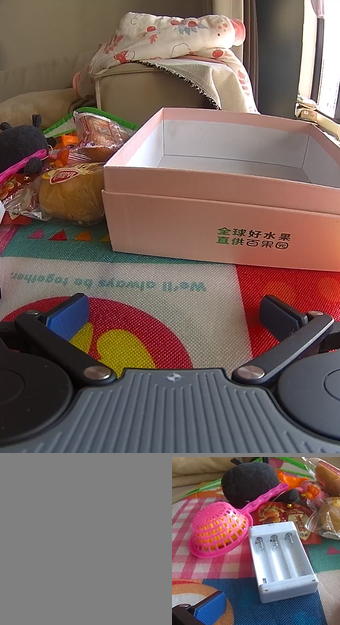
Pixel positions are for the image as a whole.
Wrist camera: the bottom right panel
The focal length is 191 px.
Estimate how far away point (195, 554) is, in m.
0.192
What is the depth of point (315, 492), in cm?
26.2
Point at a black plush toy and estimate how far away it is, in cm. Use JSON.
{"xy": [250, 481], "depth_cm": 25.2}
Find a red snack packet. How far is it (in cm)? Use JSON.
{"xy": [284, 514], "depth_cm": 23.5}
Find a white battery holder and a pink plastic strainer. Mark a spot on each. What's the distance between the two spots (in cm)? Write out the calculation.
White battery holder: at (281, 560), depth ≈ 17.5 cm
Pink plastic strainer: at (219, 528), depth ≈ 18.8 cm
Difference in the image plane ≈ 7.1 cm
Depth difference = 18.8 - 17.5 = 1.3 cm
Total distance = √(difference in the image plane² + depth difference²) = √(7.1² + 1.3²) = 7.2 cm
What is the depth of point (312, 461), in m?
0.274
